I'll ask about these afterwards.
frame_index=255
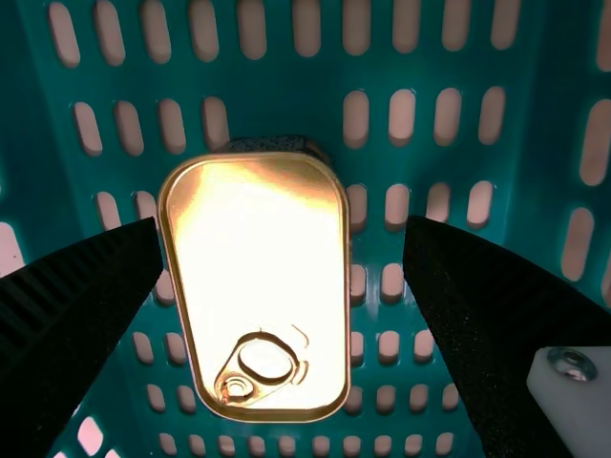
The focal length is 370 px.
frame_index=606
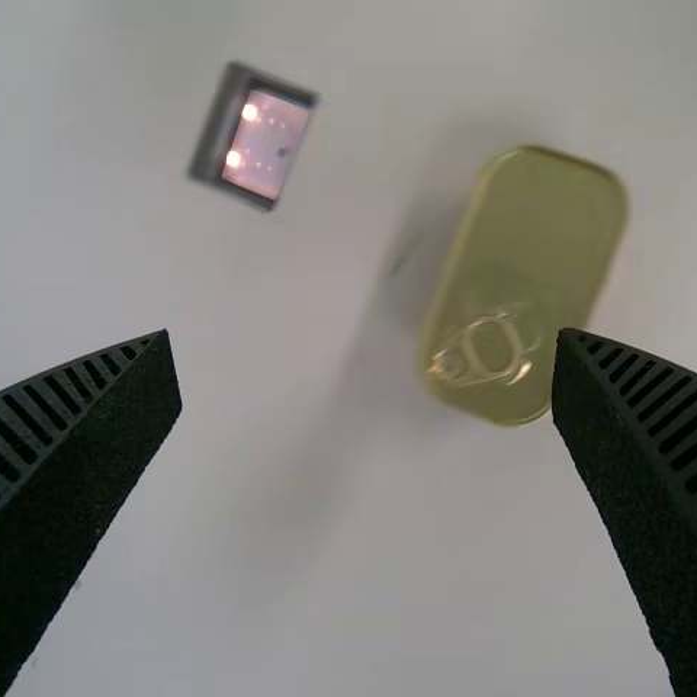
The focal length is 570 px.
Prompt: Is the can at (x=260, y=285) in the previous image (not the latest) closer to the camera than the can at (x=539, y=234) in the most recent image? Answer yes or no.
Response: yes

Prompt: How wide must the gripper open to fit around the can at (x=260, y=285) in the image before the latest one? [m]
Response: 0.056 m

